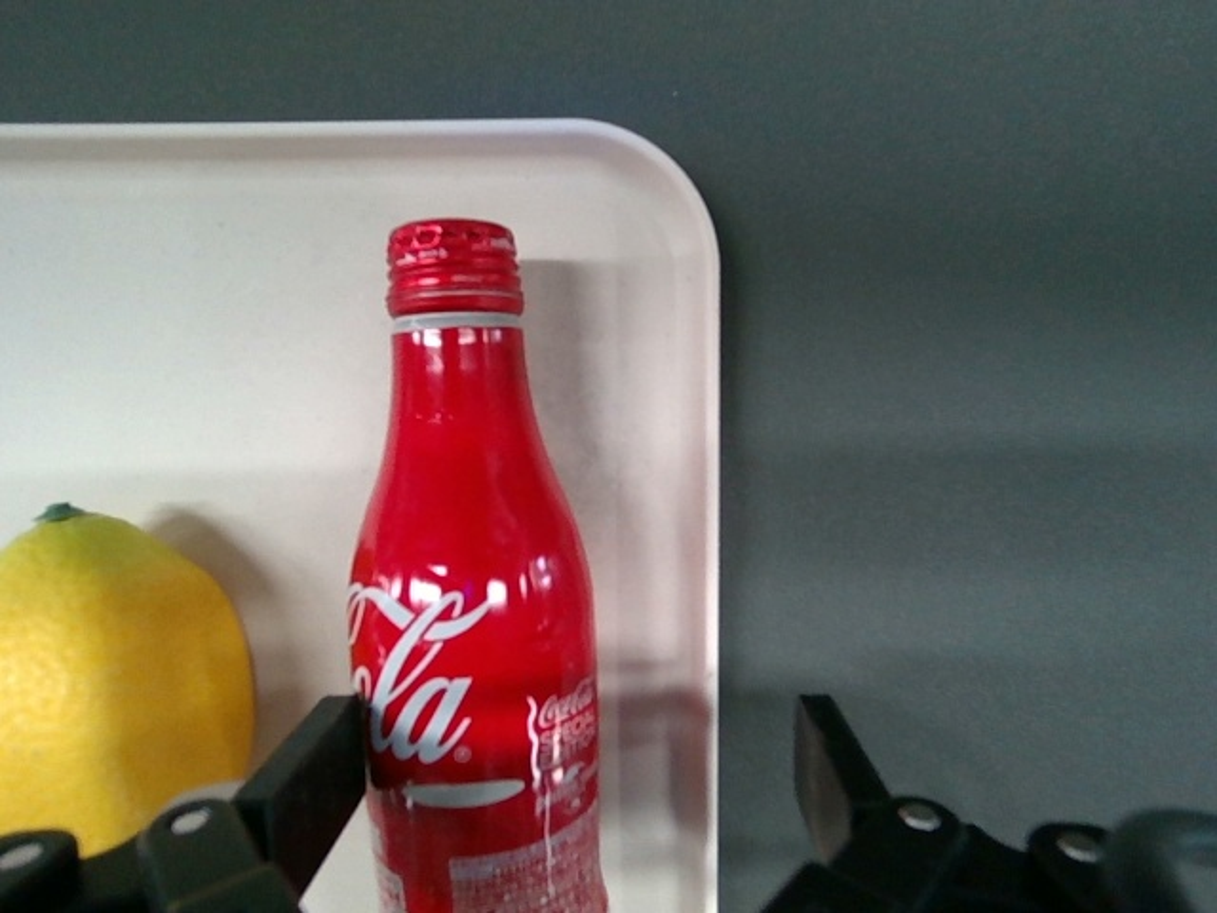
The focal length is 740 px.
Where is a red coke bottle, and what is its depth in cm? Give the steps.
Pixel: (470, 584)
Endpoints: (351, 573), (585, 562)
Apparent size = √((585 - 351)² + (573 - 562)²) = 234 px
Real size ≈ 4.5 cm
Depth = focal length · real size / apparent size = 740 · 4.5 / 234 = 14.2 cm
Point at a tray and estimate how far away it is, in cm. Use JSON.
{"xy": [196, 324], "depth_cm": 18.4}
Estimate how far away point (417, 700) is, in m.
0.132
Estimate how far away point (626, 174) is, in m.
0.179
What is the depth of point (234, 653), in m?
0.175
